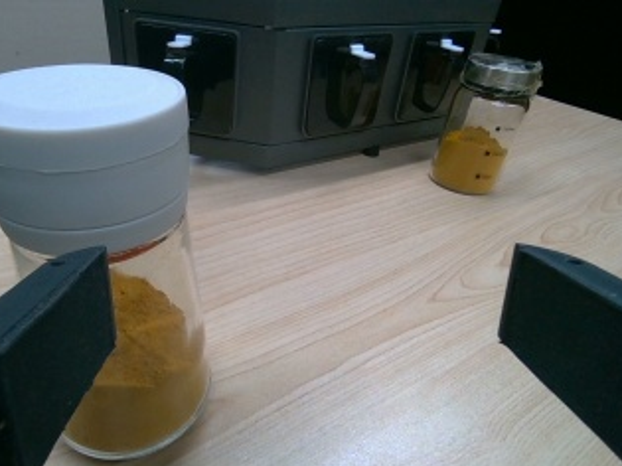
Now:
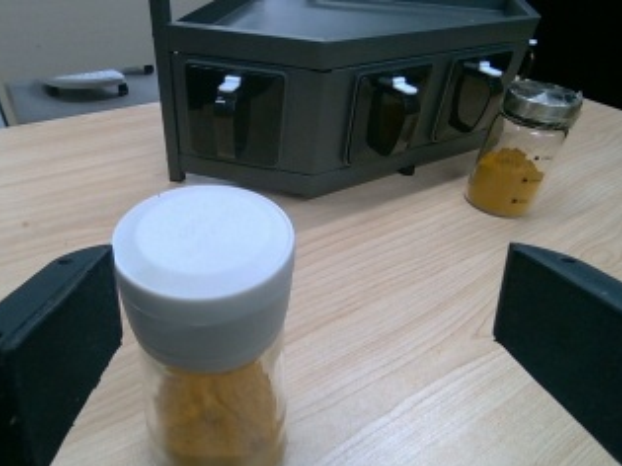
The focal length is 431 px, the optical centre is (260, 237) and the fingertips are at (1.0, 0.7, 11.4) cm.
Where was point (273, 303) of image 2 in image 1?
[161, 153]
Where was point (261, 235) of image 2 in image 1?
[143, 92]
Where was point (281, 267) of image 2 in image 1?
[167, 110]
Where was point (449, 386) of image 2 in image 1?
[400, 346]
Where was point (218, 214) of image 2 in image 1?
[100, 80]
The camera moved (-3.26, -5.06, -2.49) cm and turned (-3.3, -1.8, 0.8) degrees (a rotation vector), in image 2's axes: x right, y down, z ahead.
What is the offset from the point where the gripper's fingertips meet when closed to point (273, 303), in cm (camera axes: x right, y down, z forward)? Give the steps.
Match in image 1: (161, 153)
Lens distortion: small
With the camera's turn undone = (161, 153) rotated by (3.3, 1.8, -0.8) degrees = (173, 129)
Parallax in y = 129 - 303 = -174 px
Pixels from centre = 129 - 237 = -108 px
Depth = (focal length * move down - pixels from centre * move ahead) / parallax = (431 * (-5.06) - (-108) * (-2.49)) / (-174) = (-2180.86 - 268.92) / (-174) = -2449.78 / (-174) = 14.1 cm
Right of the camera = (x - centre x) * depth / focal length = (273 - 260) * 14.1 / 431 = 0.4 cm
Down from the camera = (y - centre y) * depth / focal length = (303 - 237) * 14.1 / 431 = 2.2 cm
Offset = (right, down, depth) - fingertips = (0.4, 2.2, 14.1) - (1.0, 0.7, 11.4) = (-0.6, 1.5, 2.7) cm
Is that point where the fingertips would close? no
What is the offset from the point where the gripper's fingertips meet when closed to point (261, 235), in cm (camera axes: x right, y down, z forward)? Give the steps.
Match in image 1: (143, 92)
Lens distortion: small
With the camera's turn undone = (143, 92) rotated by (3.3, 1.8, -0.8) degrees = (153, 67)
Parallax in y = 67 - 235 = -168 px
Pixels from centre = 67 - 237 = -170 px
Depth = (focal length * move down - pixels from centre * move ahead) / parallax = (431 * (-5.06) - (-170) * (-2.49)) / (-168) = (-2180.86 - 423.3) / (-168) = -2604.16 / (-168) = 15.5 cm
Right of the camera = (x - centre x) * depth / focal length = (261 - 260) * 15.5 / 431 = 0.0 cm
Down from the camera = (y - centre y) * depth / focal length = (235 - 237) * 15.5 / 431 = -0.1 cm
Offset = (right, down, depth) - fingertips = (0.0, -0.1, 15.5) - (1.0, 0.7, 11.4) = (-1.0, -0.8, 4.1) cm
Is that point where the fingertips would close? no
